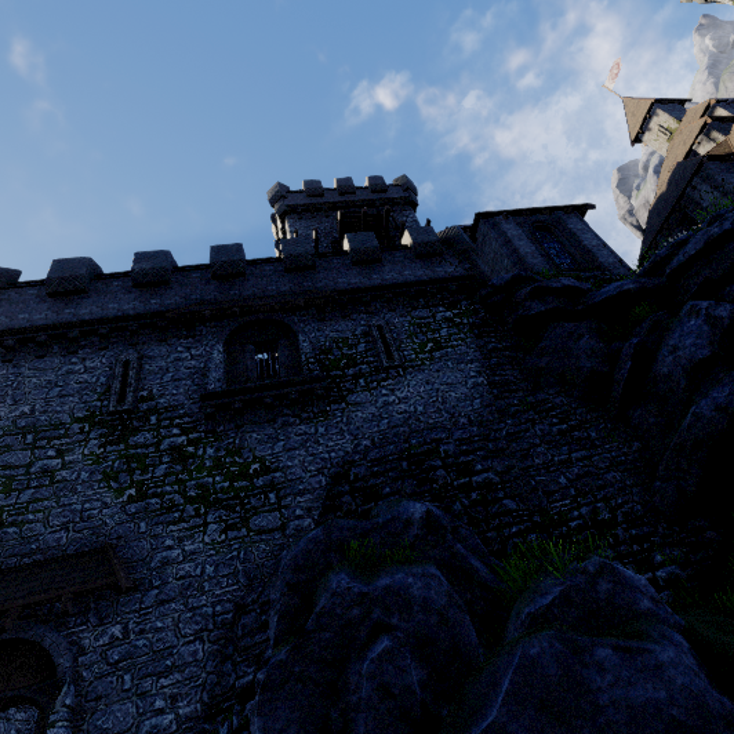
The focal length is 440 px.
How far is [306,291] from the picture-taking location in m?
18.6

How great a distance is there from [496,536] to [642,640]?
534 cm

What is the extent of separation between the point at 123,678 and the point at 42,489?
231 inches

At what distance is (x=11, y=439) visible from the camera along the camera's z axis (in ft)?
48.0

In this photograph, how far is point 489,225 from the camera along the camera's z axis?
22825 mm

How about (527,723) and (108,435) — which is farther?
(108,435)

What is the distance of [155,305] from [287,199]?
60.5ft

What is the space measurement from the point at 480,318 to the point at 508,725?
14.5 m

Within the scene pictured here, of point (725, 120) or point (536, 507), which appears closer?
point (536, 507)

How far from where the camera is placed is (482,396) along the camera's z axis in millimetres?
16079

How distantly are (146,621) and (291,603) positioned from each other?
14.4 feet

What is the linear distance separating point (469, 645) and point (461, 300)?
13.7 m

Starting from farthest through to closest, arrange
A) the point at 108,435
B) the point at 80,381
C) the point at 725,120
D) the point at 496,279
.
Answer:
the point at 725,120 → the point at 496,279 → the point at 80,381 → the point at 108,435

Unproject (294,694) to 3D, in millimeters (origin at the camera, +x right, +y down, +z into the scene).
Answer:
(-1204, 5614, 8123)

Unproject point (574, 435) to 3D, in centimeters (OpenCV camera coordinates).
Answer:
(698, 223, 1447)

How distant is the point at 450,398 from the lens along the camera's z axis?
15992 millimetres

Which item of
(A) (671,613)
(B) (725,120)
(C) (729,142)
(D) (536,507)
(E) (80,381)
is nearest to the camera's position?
(A) (671,613)

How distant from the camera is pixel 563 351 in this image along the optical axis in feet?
53.8

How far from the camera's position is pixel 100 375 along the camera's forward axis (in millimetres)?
16186

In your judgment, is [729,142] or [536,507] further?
[729,142]

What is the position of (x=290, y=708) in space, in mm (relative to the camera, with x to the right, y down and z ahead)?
(-1260, 5783, 8048)

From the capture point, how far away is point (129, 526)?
13.1 meters

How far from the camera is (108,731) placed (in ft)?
34.2
